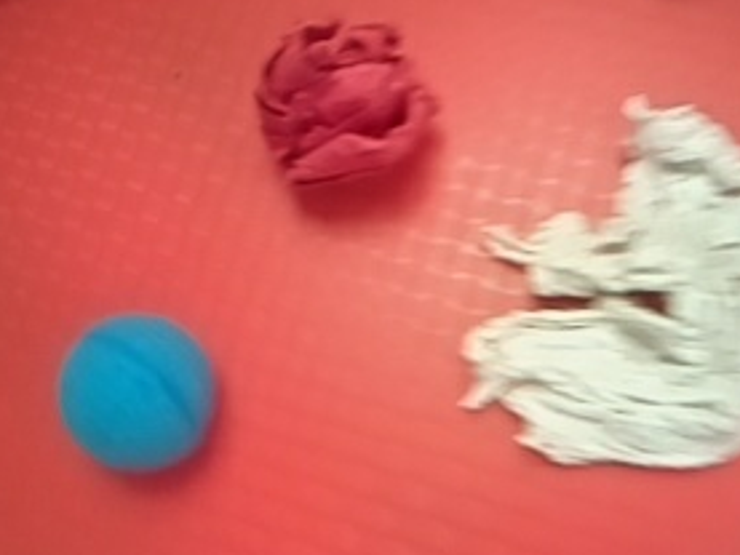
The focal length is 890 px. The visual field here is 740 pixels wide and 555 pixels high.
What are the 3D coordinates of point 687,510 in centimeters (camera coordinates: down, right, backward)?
(6.0, 8.1, -21.8)

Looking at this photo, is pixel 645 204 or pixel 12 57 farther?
pixel 12 57

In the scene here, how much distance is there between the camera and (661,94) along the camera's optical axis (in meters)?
0.242

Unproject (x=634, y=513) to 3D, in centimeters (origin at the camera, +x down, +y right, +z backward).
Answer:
(6.1, 6.8, -22.0)

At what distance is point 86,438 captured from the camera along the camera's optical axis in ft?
0.754

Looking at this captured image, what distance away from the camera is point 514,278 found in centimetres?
23.8

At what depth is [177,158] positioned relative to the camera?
26.3 centimetres

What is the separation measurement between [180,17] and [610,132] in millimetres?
133

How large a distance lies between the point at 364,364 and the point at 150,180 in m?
0.084

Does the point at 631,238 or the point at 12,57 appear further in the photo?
the point at 12,57

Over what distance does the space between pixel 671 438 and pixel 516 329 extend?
0.160 ft

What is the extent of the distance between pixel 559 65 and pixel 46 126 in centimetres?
15.4

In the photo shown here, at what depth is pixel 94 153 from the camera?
26.9 cm

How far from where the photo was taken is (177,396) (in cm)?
22.5

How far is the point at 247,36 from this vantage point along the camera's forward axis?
0.879 ft

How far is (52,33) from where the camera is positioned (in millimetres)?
281

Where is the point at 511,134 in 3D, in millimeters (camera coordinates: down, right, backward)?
(-40, 39, -247)

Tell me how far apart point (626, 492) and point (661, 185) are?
3.20 inches

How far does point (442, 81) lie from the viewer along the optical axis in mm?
254

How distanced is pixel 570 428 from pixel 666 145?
3.07 inches
